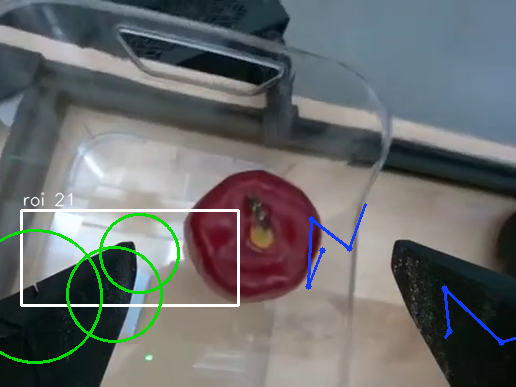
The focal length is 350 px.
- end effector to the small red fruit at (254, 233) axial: 4.5 cm
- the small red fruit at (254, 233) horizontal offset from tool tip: left: 0.1 cm
